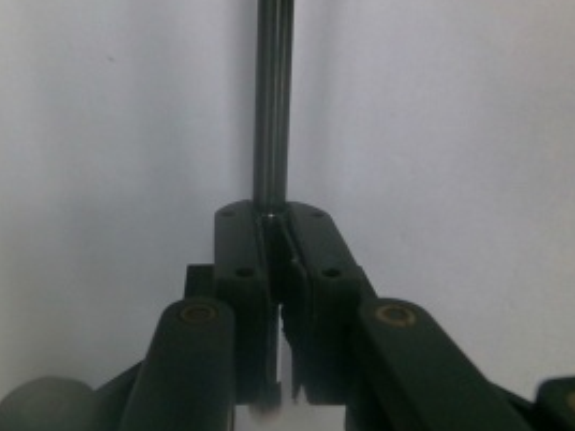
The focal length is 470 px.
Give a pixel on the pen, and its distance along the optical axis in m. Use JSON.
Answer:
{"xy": [271, 84], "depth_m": 0.089}

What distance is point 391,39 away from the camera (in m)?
0.120

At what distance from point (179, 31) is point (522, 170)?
0.094 metres

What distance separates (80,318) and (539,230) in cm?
12.2

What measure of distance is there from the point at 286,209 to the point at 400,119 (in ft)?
0.151

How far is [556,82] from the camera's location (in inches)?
4.92

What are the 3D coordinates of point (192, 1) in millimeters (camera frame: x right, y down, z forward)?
(-24, -54, 114)

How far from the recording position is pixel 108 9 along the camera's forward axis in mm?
112

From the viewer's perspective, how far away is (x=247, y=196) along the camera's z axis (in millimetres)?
120

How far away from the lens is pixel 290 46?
0.295 ft

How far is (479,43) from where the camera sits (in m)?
0.122

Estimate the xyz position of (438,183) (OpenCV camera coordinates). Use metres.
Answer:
(0.038, -0.008, 0.125)

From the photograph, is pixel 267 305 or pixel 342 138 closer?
pixel 267 305

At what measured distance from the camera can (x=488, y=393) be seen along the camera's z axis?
0.179 ft

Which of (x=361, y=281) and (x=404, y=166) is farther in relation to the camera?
(x=404, y=166)

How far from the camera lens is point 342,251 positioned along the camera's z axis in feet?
0.259
